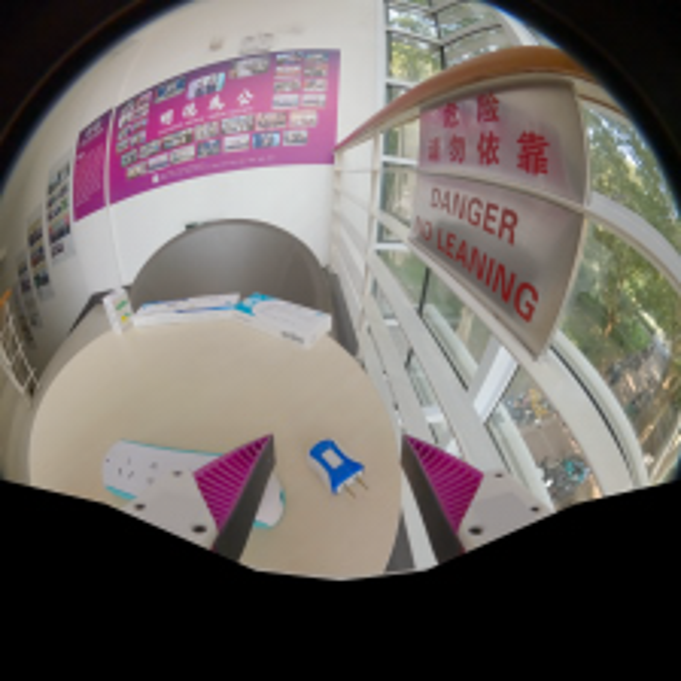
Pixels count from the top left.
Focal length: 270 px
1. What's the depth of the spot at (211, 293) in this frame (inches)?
38.7 in
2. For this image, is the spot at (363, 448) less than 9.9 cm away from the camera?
Nope
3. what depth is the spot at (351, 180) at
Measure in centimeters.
183.7 cm
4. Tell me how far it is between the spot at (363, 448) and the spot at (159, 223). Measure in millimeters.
2502 mm
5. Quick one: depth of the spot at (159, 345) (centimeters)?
35.8 cm
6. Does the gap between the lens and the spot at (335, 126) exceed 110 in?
Nope
